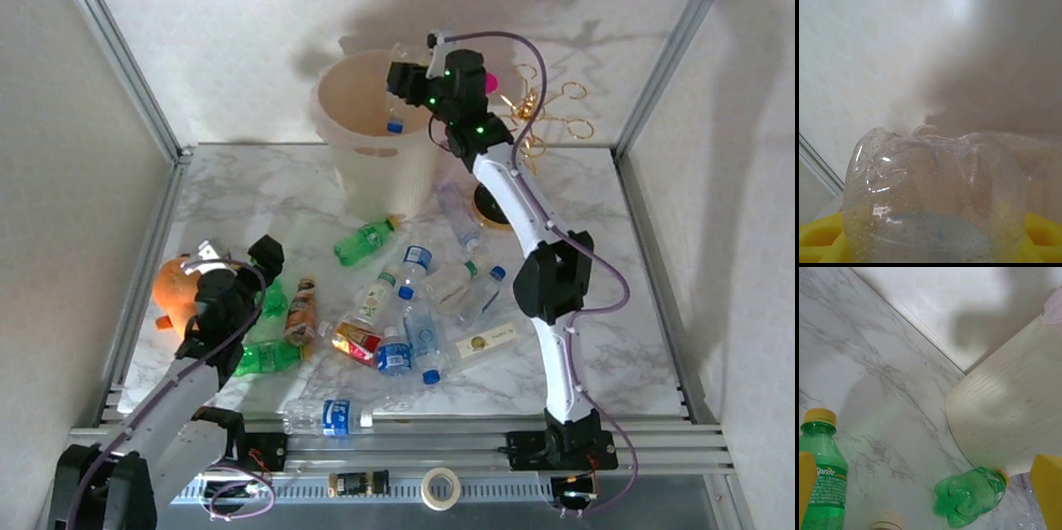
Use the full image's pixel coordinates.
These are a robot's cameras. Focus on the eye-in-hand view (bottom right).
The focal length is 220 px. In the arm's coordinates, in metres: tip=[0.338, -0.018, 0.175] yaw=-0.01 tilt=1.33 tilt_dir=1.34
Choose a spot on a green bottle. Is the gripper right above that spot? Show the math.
Green bottle: pixel (971, 494)
Spot straight below the gripper: (829, 509)
Offset right in the image ≈ 0.173 m
Offset up in the image ≈ 0.048 m
Image right, in the arm's axes = (cos(yaw), sin(yaw)) = (cos(-0.01), sin(-0.01)) = (1.000, -0.010)
Image up, in the arm's axes = (-sin(yaw), cos(yaw)) = (0.010, 1.000)
Move = offset right · image right + offset up · image up = 0.173 · (1.000, -0.010) + 0.048 · (0.010, 1.000) = (0.173, 0.046) m
Goal = tip + move = (0.338, -0.018) + (0.173, 0.046) = (0.511, 0.028) m
Distance to move = √(0.173² + 0.046²) = 0.179 m
Lined up (within 0.02 m)? 0.179 ≥ 0.02, so no
